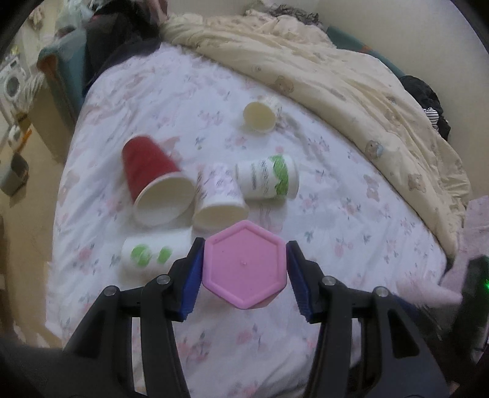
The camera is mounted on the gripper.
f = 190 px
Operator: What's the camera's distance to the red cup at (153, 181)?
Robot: 183 mm
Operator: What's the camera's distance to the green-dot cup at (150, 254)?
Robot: 169 mm
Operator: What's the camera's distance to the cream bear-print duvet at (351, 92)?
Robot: 461 mm
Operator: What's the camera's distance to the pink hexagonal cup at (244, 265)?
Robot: 102 mm
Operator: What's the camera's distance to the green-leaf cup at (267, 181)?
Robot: 254 mm
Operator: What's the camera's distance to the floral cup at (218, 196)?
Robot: 214 mm
